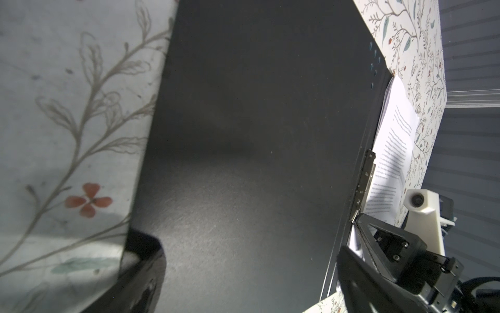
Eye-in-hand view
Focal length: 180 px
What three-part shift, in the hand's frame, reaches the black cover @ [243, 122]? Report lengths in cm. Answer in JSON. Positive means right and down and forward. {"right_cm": -0.3, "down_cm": -5.5, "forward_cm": 4.9}
